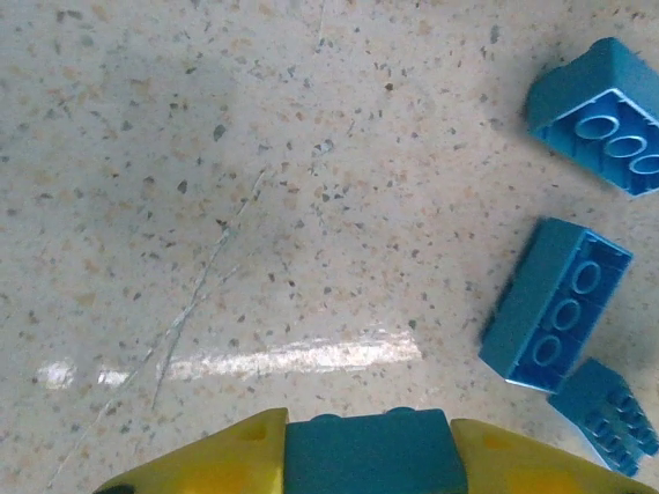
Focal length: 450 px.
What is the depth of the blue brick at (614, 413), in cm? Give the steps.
Actual size ≈ 3.0 cm
Edges: (587, 439), (634, 396)
Size in pixels = √((634 − 587)² + (439 − 396)²) = 64 px
Depth = focal length × actual size ÷ size in pixels = 450 × 3.0 ÷ 64 = 21.1 cm
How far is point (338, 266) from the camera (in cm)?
15.6
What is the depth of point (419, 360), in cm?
18.3
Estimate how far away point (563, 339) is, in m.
0.18
